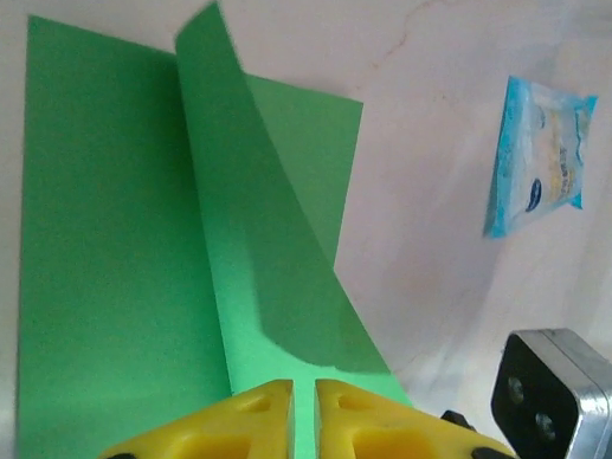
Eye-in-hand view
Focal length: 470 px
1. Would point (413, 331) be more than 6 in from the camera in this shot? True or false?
true
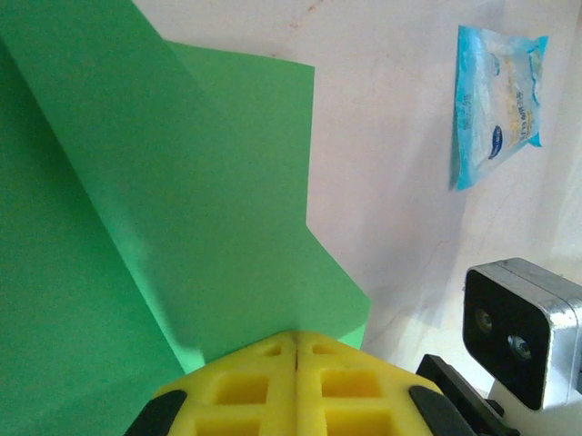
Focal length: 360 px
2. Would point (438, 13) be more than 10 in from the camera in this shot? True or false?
false
